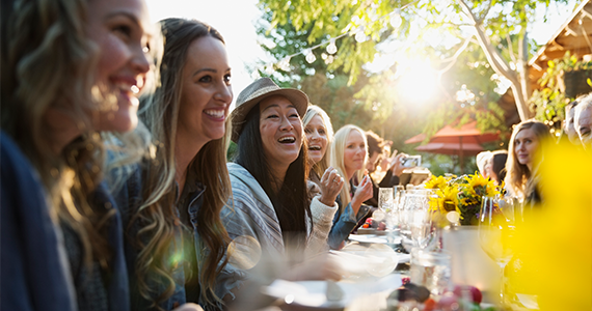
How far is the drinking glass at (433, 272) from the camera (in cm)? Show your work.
Opposite edges: (435, 251), (435, 295)
Physical size ≈ 12.7 cm
Apparent size = 295 - 251 = 44 px
Focal length ≈ 440 px
Depth = focal length × physical size / apparent size = 440 × 12.7 / 44 = 127.0 cm
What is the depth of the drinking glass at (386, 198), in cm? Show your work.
Opposite edges: (386, 187), (385, 212)
Physical size ≈ 21.0 cm
Apparent size = √((386 - 385)² + (212 - 187)²) = 25 px
Depth = focal length × physical size / apparent size = 440 × 21.0 / 25 = 369.6 cm
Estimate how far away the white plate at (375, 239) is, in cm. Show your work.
Opposite edges: (348, 237), (401, 239)
Physical size ≈ 32.7 cm
Apparent size = √((401 - 348)² + (239 - 237)²) = 53 px
Depth = focal length × physical size / apparent size = 440 × 32.7 / 53 = 271.5 cm
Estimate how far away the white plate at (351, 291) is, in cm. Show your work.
Opposite edges: (263, 292), (401, 285)
Physical size ≈ 35.8 cm
Apparent size = √((401 - 263)² + (292 - 285)²) = 138 px
Depth = focal length × physical size / apparent size = 440 × 35.8 / 138 = 114.1 cm
